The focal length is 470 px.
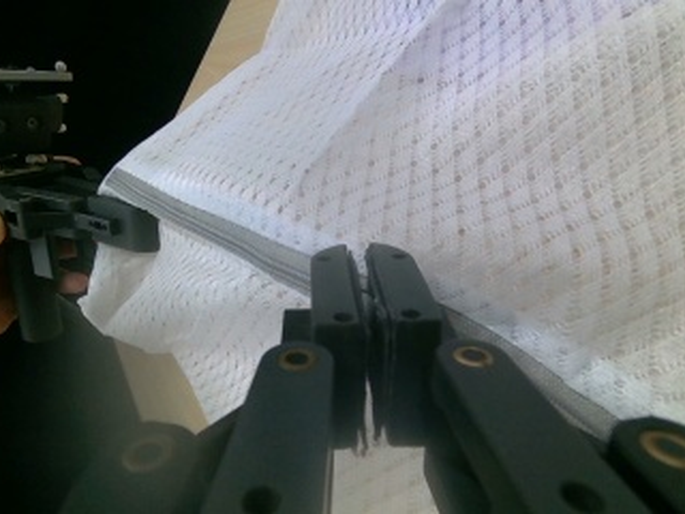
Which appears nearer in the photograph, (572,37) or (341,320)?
(341,320)

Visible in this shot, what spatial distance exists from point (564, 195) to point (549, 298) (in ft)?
0.096

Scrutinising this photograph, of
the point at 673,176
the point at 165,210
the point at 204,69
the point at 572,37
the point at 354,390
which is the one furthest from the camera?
the point at 204,69

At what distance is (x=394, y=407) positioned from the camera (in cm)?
7.8

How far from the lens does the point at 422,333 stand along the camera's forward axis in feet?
0.250

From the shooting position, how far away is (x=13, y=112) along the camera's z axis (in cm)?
21.8

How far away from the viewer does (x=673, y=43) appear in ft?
0.400

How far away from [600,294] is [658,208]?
0.022 metres

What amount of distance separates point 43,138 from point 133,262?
105 millimetres

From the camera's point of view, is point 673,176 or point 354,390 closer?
point 354,390

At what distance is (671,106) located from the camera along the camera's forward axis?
10.8cm

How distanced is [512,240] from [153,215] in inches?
5.39

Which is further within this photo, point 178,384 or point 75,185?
point 178,384

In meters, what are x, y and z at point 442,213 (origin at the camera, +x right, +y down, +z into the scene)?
(0.027, -0.012, 0.131)

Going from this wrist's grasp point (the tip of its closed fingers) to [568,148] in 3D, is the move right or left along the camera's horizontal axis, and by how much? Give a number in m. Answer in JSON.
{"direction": "right", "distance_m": 0.054}

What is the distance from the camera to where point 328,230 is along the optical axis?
137mm

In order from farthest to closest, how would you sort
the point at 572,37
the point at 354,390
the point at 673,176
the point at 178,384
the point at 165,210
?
the point at 178,384
the point at 165,210
the point at 572,37
the point at 673,176
the point at 354,390

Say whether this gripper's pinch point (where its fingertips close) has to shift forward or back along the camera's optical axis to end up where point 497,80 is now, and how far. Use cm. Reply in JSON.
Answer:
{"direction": "forward", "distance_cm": 4.1}

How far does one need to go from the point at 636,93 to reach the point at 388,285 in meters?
0.076

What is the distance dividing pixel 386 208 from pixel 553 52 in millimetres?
69

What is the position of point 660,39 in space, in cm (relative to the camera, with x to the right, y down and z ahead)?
(8.1, -5.6, 12.2)

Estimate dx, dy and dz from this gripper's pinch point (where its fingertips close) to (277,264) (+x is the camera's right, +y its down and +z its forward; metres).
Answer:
(-0.023, -0.004, 0.030)

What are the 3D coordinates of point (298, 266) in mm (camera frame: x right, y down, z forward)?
(-13, 3, 133)

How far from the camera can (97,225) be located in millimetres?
186

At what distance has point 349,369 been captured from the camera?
7.6cm

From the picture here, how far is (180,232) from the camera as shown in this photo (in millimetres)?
181

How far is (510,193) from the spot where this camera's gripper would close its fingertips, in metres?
0.049
